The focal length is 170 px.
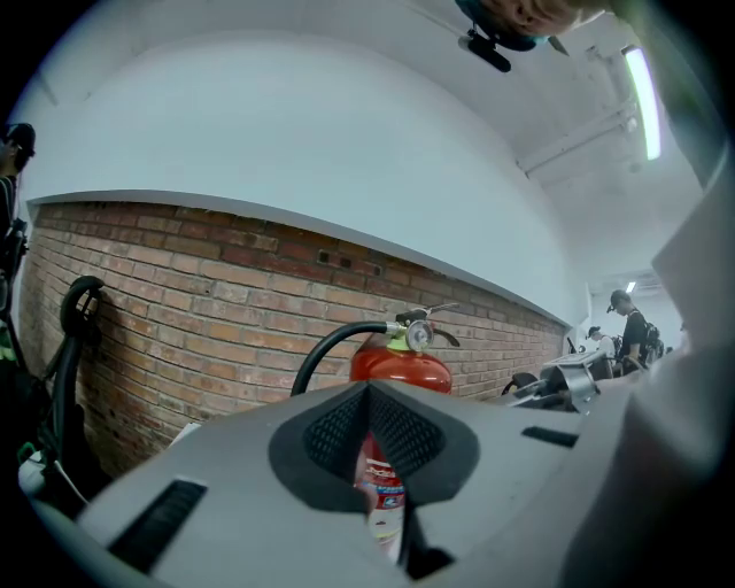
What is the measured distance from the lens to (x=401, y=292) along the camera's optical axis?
65.6 cm

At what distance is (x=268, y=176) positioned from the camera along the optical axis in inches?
14.55

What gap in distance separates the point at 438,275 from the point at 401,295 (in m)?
0.22

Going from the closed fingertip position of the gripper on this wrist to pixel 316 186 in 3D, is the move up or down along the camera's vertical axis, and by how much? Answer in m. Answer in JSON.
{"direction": "up", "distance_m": 0.348}

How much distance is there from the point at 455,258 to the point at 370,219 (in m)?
0.34

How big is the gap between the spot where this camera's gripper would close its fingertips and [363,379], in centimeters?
7.4

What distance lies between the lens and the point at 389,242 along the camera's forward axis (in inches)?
19.56

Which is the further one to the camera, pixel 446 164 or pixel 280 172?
pixel 446 164

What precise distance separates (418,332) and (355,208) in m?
0.40

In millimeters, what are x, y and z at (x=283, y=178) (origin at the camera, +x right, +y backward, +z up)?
(-222, -383, 310)

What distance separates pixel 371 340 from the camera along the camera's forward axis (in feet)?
0.73

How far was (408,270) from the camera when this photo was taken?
2.218 ft

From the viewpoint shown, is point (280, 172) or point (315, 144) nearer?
point (280, 172)

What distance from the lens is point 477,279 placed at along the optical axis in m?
0.66

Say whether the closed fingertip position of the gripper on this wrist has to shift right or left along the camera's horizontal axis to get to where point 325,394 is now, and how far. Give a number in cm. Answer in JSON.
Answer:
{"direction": "left", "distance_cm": 3.2}

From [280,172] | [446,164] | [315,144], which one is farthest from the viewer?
[446,164]

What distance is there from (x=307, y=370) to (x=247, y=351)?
434 millimetres

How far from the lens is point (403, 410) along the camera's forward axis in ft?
0.25

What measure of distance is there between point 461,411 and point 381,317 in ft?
1.82

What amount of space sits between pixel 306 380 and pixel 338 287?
0.43 metres

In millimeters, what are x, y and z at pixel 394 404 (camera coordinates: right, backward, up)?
(15, -85, -60)

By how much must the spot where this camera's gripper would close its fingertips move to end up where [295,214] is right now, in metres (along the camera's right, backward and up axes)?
(-0.191, -0.295, 0.263)

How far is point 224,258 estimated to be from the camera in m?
0.45

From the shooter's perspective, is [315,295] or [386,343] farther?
[315,295]

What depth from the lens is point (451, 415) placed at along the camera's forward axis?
0.06 meters

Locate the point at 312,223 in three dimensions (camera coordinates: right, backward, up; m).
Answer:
(-0.149, -0.448, 0.199)

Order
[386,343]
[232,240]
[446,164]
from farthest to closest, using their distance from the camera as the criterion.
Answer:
[446,164], [232,240], [386,343]
